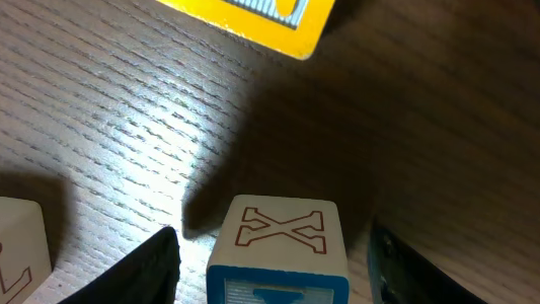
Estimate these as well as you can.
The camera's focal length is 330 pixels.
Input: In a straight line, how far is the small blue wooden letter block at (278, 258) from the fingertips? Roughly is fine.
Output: 3 cm
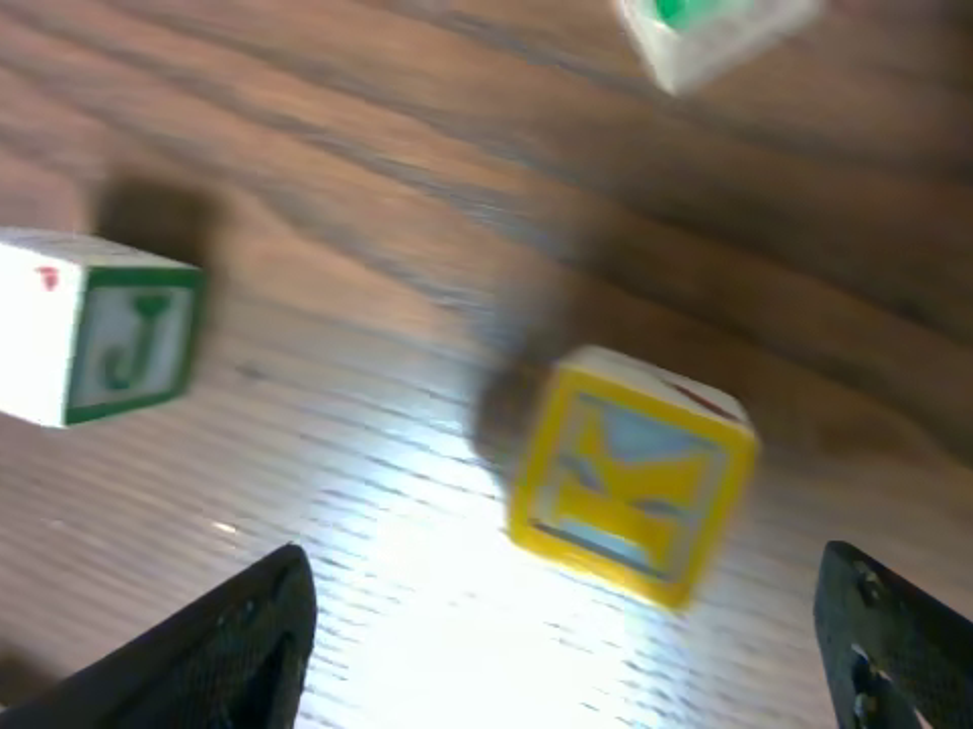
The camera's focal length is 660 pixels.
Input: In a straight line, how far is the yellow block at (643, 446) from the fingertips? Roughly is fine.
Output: 3 cm
